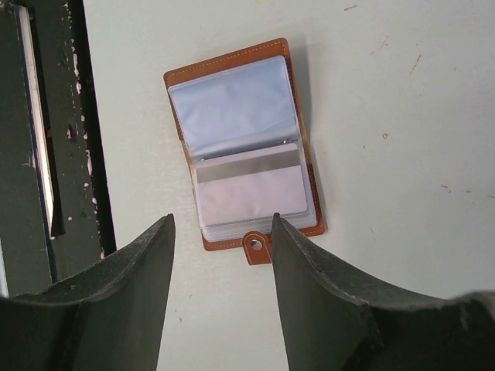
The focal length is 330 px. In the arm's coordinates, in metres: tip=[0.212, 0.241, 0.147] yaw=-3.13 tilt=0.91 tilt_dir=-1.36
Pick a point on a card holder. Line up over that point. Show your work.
Card holder: pixel (233, 94)
Where the gripper would land: (259, 206)
Gap right in the image: about -0.019 m
Gap up in the image: about 0.087 m
Image right, in the arm's axes = (cos(yaw), sin(yaw)) = (cos(-3.13), sin(-3.13)) = (-1.000, -0.012)
Image up, in the arm's axes = (-sin(yaw), cos(yaw)) = (0.012, -1.000)
Move = gap right * image right + gap up * image up = -0.019 * (-1.000, -0.012) + 0.087 * (0.012, -1.000) = (0.020, -0.087) m
Goal = tip + move = (0.212, 0.241) + (0.020, -0.087) = (0.232, 0.154) m
Distance to move = sqrt(0.020^2 + (-0.087)^2) = 0.089 m
Lined up to begin with (within 0.02 m)? 0.089 >= 0.02, so no
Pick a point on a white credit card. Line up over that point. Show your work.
White credit card: pixel (248, 183)
Where the gripper would land: (259, 206)
Gap right in the image: about -0.009 m
Gap up in the image: about 0.018 m
Image right, in the arm's axes = (cos(yaw), sin(yaw)) = (cos(-3.13), sin(-3.13)) = (-1.000, -0.012)
Image up, in the arm's axes = (-sin(yaw), cos(yaw)) = (0.012, -1.000)
Move = gap right * image right + gap up * image up = -0.009 * (-1.000, -0.012) + 0.018 * (0.012, -1.000) = (0.009, -0.018) m
Goal = tip + move = (0.212, 0.241) + (0.009, -0.018) = (0.221, 0.223) m
Distance to move = sqrt(0.009^2 + (-0.018)^2) = 0.02012 m
Lined up to begin with (within 0.02 m)? 0.02012 >= 0.02, so no
